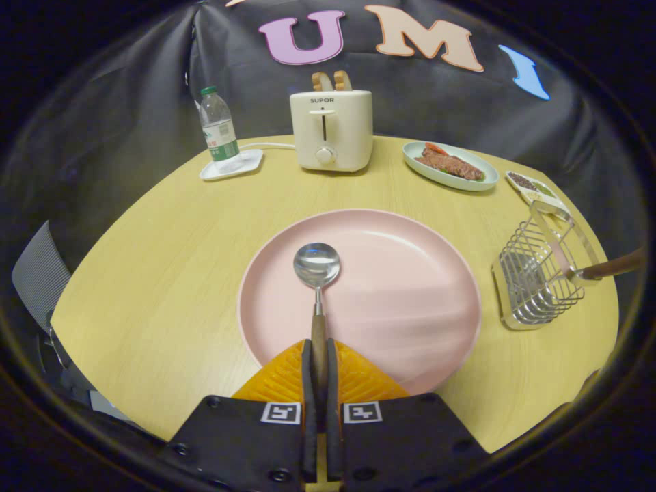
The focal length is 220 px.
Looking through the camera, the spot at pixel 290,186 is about 36.5 cm away.
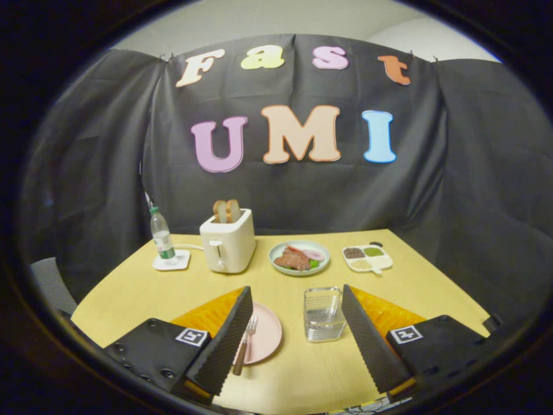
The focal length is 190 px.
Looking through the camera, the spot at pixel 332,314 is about 33.6 cm away.
